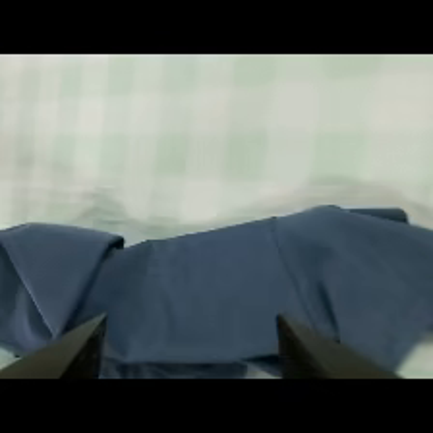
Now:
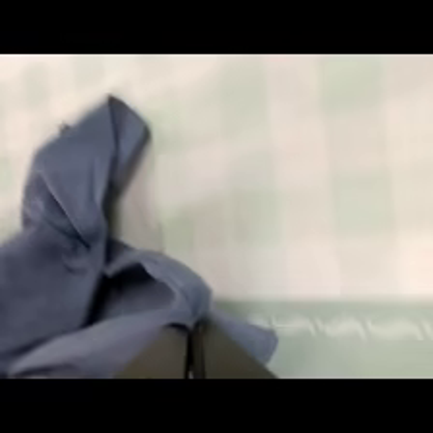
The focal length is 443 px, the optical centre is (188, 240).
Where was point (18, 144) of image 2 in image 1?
[184, 214]
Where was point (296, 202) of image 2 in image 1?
out of view
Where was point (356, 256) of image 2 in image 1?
out of view
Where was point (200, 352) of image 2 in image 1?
on the gripper
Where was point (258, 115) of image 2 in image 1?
out of view
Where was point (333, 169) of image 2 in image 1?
out of view
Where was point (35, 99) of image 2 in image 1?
[225, 172]
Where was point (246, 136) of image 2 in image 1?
out of view
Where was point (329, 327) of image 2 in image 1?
out of view
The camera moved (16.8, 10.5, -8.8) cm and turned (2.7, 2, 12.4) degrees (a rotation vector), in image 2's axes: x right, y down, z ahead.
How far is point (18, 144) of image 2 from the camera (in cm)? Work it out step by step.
Match in image 1: (184, 214)
Lens distortion: small
Corrected for the turn = (184, 214) rotated by (-2.7, -2, -12.4) degrees = (165, 238)
Parallax in x = 165 − 18 = 147 px
Pixels from centre = 165 − 188 = -23 px
Depth = (focal length × move right − pixels from centre × move ahead) ÷ parallax = (443 × 16.8 − (-23) × (-8.8)) ÷ 147 = (7442.4 − 202.4) ÷ 147 = 7240 ÷ 147 = 49.3 cm
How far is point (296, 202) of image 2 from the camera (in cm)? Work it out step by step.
Match in image 1: out of view, so can't triangulate
Depth ≈ 32.7 cm
